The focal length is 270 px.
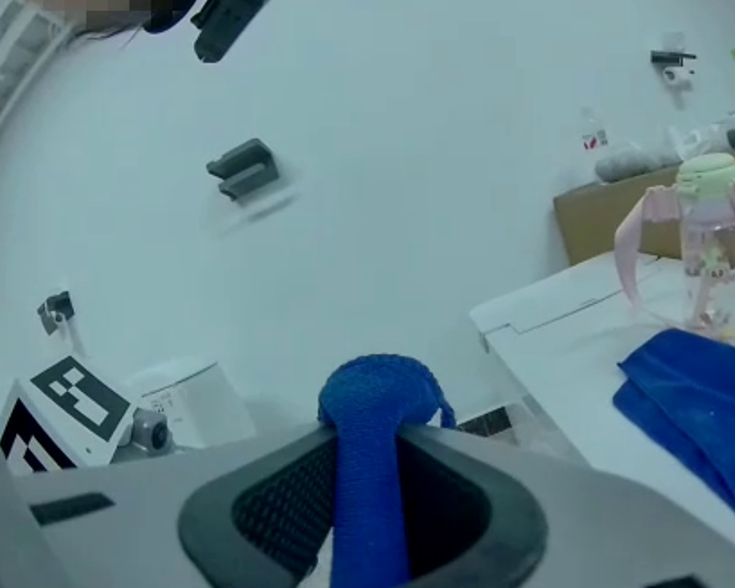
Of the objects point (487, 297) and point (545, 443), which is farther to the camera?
point (487, 297)

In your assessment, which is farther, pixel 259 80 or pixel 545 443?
pixel 259 80

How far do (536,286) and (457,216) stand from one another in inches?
11.97

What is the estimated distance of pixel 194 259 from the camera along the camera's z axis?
0.796 m

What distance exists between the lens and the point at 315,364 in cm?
82.3

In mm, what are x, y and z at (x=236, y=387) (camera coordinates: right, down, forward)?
(-453, 324, 859)

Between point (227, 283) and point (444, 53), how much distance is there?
3.272ft

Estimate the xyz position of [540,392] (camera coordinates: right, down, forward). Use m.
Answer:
(0.192, 0.111, 0.263)

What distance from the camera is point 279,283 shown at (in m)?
0.789

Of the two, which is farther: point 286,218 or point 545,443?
point 286,218

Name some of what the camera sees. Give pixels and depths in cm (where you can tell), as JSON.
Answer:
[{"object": "pink-strapped bottle", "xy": [708, 261]}, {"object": "cloth", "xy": [372, 434], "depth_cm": 9.6}]

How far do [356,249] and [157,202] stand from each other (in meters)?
0.724

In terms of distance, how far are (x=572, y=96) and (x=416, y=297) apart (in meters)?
0.858

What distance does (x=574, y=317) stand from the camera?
14.14 inches

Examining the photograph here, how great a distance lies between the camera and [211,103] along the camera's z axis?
28.12 inches

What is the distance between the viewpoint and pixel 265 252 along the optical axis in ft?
2.554

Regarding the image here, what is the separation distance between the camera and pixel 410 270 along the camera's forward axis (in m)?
0.758

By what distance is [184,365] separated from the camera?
0.614 m
